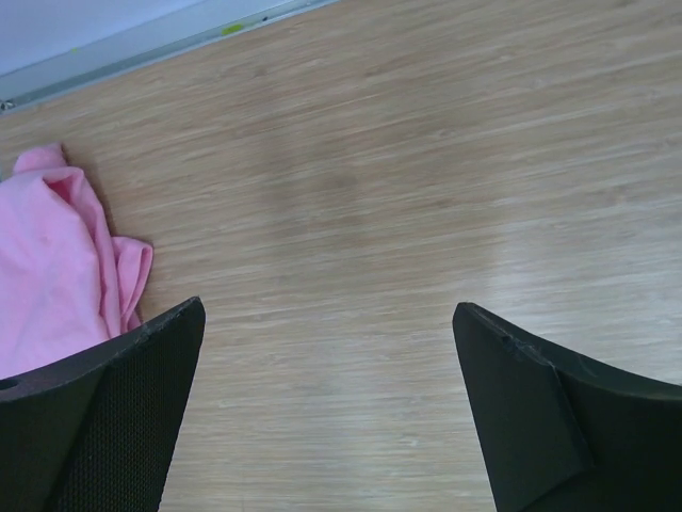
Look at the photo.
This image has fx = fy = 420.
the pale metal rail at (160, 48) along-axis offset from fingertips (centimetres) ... 26.1
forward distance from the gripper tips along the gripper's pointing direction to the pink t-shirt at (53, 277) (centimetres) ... 12.5
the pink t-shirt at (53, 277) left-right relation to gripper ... left
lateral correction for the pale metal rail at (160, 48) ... left
